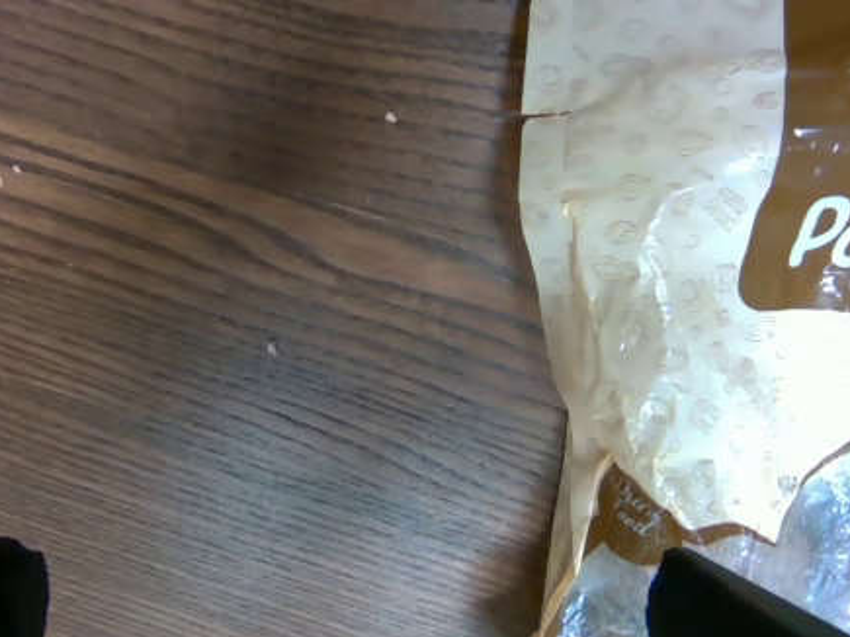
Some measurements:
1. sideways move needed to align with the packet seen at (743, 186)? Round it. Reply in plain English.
The off-center distance of the packet seen at (743, 186) from the gripper centerline is 7 cm to the right.
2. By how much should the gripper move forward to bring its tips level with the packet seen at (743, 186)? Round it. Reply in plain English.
The packet seen at (743, 186) lies ahead of the gripper tips, along the gripper axis, by 4 cm.
